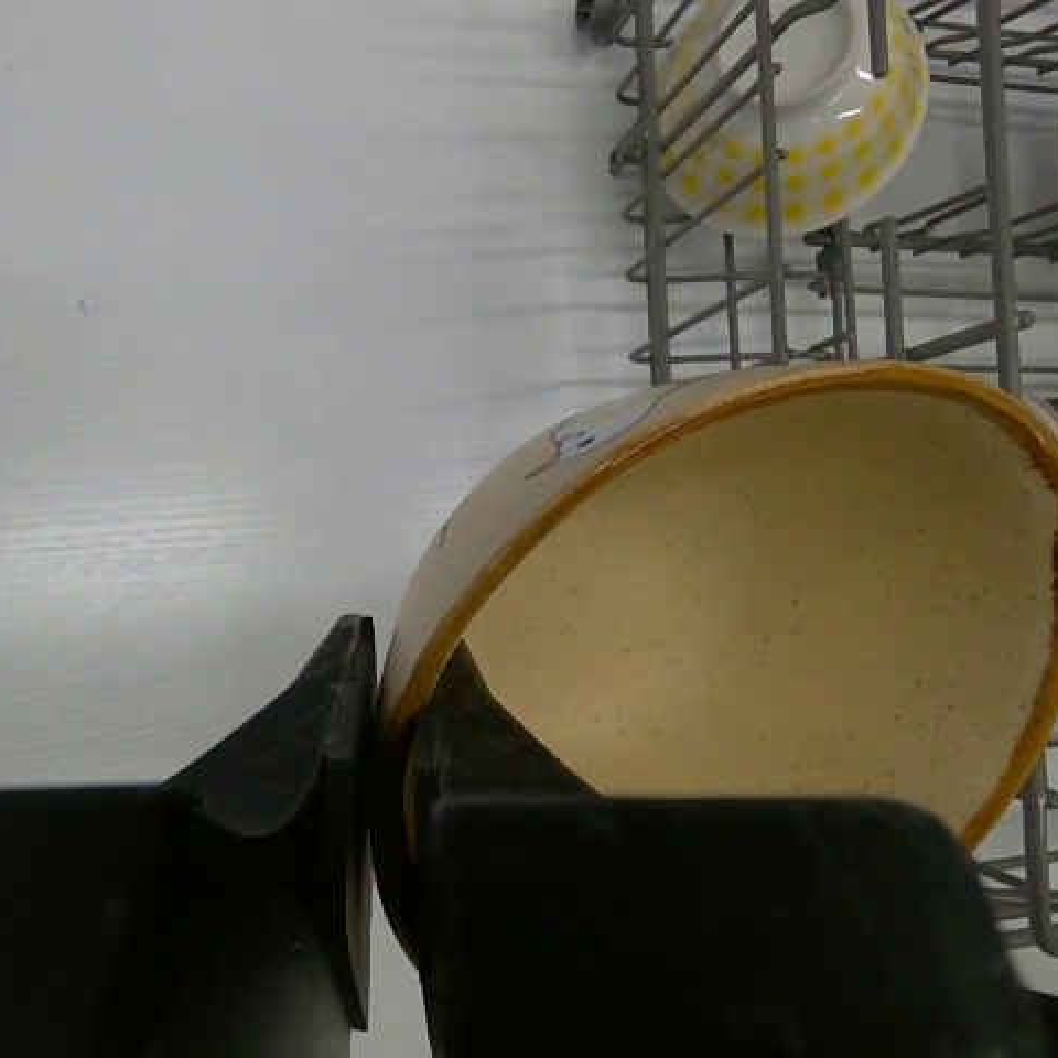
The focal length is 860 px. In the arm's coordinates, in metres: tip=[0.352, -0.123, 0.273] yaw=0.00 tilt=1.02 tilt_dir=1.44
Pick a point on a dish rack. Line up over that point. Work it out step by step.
Dish rack: at (1001, 270)
Where the gripper would land: (409, 635)
Error right in the picture ≈ 0.152 m
Error up in the picture ≈ 0.090 m
Picture right, in the arm's axes = (cos(yaw), sin(yaw)) = (cos(0.00), sin(0.00)) = (1.000, 0.000)
Picture up, in the arm's axes = (-sin(yaw), cos(yaw)) = (0.000, 1.000)
Move = error right × picture right + error up × picture up = 0.152 × (1.000, 0.000) + 0.090 × (0.000, 1.000) = (0.152, 0.090) m
Goal = tip + move = (0.352, -0.123) + (0.152, 0.090) = (0.504, -0.033) m
Length of the move = √(0.152² + 0.090²) = 0.177 m
Lined up already (within 0.02 m)? 0.177 ≥ 0.02, so no
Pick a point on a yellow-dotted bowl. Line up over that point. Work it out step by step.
Yellow-dotted bowl: at (845, 126)
Where the gripper would land: (409, 635)
Error right in the picture ≈ 0.208 m
Error up in the picture ≈ 0.210 m
Picture right, in the arm's axes = (cos(yaw), sin(yaw)) = (cos(0.00), sin(0.00)) = (1.000, 0.000)
Picture up, in the arm's axes = (-sin(yaw), cos(yaw)) = (0.000, 1.000)
Move = error right × picture right + error up × picture up = 0.208 × (1.000, 0.000) + 0.210 × (0.000, 1.000) = (0.208, 0.210) m
Goal = tip + move = (0.352, -0.123) + (0.208, 0.210) = (0.560, 0.087) m
Length of the move = √(0.208² + 0.210²) = 0.296 m
Lined up already (within 0.02 m)? 0.296 ≥ 0.02, so no
